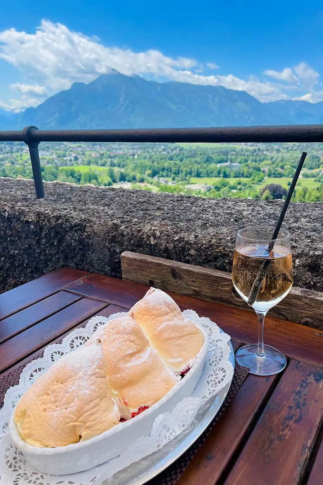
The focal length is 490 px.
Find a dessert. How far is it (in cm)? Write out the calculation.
Location: (112, 375)
Endpoints: (19, 438), (191, 321)
Span in the image = √((191 - 19)² + (438 - 321)²) = 208 px
Actual span ≈ 22.9 cm
Distance from the camera = focal length × actual span / span in the image = 490 × 22.9 / 208 = 53.9 cm
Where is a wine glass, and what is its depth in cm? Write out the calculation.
Location: (262, 290)
Endpoints: (261, 226), (261, 374)
Span in the image = 374 - 226 = 148 px
Actual span ≈ 19.9 cm
Distance from the camera = focal length × actual span / span in the image = 490 × 19.9 / 148 = 65.9 cm
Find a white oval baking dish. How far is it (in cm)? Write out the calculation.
Location: (111, 437)
Endpoints: (36, 469), (202, 368)
Span in the image = √((202 - 36)² + (469 - 368)²) = 194 px
Actual span ≈ 19.3 cm
Distance from the camera = focal length × actual span / span in the image = 490 × 19.3 / 194 = 48.7 cm
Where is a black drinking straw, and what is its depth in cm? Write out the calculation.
Location: (274, 235)
Endpoints: (250, 304), (305, 152)
Span in the image = √((305 - 250)² + (304 - 152)²) = 162 px
Actual span ≈ 21.7 cm
Distance from the camera = focal length × actual span / span in the image = 490 × 21.7 / 162 = 65.6 cm
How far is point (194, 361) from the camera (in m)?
0.577
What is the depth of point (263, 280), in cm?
63.9
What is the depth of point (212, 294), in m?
0.910
